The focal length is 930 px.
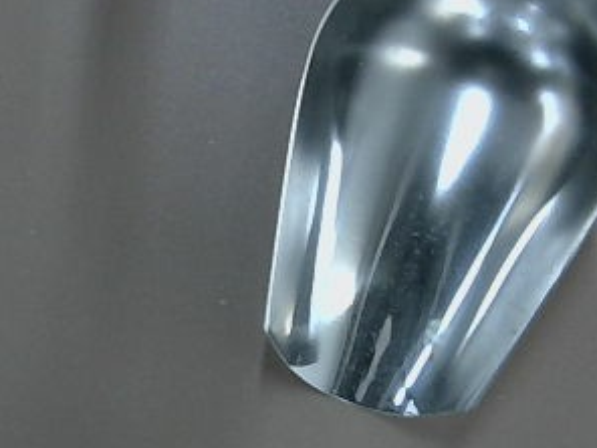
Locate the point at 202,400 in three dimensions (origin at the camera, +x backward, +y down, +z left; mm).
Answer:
(-303, 58, 31)

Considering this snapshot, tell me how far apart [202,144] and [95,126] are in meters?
0.04

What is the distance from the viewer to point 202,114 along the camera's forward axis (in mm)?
317

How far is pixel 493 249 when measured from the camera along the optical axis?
29.0cm

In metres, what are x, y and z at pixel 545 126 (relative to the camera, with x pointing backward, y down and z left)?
(-0.293, -0.029, -0.074)

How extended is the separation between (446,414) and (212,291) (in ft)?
0.28

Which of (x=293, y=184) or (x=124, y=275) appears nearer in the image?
(x=293, y=184)

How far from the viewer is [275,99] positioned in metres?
0.32

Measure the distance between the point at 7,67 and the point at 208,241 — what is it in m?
0.09

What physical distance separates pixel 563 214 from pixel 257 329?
10.2 centimetres

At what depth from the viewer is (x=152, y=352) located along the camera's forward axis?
305 millimetres

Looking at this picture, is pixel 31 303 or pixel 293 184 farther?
pixel 31 303

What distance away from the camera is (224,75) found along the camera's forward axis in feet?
1.05

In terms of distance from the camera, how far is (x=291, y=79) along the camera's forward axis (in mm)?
319

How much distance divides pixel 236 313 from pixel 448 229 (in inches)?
2.89

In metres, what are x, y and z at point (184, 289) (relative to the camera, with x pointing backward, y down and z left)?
(-0.308, 0.022, 0.038)

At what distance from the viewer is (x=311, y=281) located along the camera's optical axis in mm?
289

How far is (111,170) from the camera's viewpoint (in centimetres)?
31.4

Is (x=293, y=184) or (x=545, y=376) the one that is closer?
(x=293, y=184)

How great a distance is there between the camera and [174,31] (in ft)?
1.05

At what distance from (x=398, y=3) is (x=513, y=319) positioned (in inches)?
3.93
